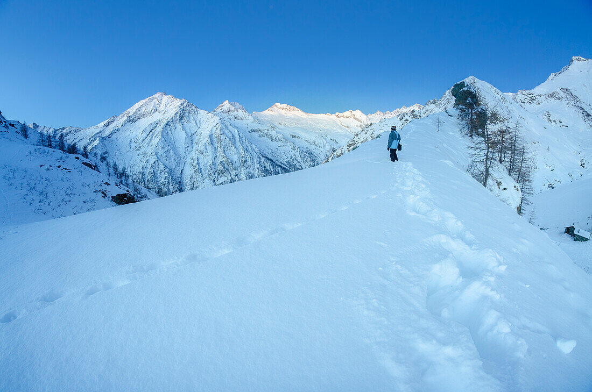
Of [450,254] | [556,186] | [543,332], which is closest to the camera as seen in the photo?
[543,332]

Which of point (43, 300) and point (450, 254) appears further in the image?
point (450, 254)

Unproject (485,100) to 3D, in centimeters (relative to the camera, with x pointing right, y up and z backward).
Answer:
(4031, 2024, -4891)

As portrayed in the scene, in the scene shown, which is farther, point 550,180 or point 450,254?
point 550,180

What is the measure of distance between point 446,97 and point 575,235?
175 feet

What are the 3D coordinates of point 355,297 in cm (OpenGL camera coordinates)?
(70, -119, -270)

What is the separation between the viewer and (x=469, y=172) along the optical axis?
68.4 feet

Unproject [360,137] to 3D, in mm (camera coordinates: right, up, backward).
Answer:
(17750, 16191, -63531)

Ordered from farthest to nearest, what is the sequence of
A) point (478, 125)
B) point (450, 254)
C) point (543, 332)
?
point (478, 125) > point (450, 254) > point (543, 332)

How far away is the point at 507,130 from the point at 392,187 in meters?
33.3

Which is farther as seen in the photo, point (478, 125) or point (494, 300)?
point (478, 125)

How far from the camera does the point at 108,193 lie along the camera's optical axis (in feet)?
108

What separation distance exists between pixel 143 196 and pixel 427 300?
210 feet

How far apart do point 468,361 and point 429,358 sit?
0.32 metres

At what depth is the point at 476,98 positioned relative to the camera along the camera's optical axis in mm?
33688

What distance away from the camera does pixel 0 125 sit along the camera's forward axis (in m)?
49.0

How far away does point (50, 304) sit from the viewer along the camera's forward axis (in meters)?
2.65

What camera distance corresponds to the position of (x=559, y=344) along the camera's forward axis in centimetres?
240

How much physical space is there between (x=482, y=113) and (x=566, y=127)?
189 feet

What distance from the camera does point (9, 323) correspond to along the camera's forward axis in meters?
2.38

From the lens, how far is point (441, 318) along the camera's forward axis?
2.56 metres

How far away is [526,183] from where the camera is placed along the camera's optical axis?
3191 cm

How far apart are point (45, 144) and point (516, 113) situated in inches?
4829
